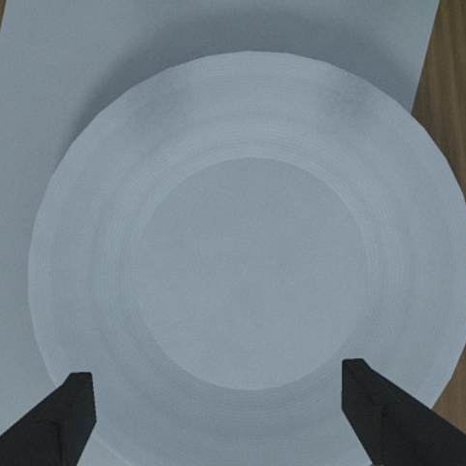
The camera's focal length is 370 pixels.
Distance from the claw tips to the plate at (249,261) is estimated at 9.4 centimeters.
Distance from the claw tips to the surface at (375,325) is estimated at 12.5 centimeters.
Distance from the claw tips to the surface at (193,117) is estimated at 13.3 centimeters.
